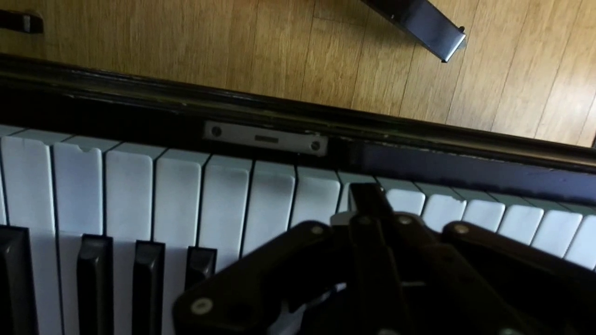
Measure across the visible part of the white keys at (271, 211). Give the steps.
Actual span: about 2.3 cm
Edges: (248, 207), (290, 215)
Apparent span = sqrt((290 - 248)^2 + (215 - 207)^2) = 43 px
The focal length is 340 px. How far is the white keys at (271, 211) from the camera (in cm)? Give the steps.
Distance = focal length * actual span / apparent span = 340 * 2.3 / 43 = 18.2 cm
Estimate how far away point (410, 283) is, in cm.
9.8
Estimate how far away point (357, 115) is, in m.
0.240
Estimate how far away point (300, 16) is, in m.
0.834
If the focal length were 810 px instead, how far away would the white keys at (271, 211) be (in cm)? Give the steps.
Distance = focal length * actual span / apparent span = 810 * 2.3 / 43 = 43.3 cm
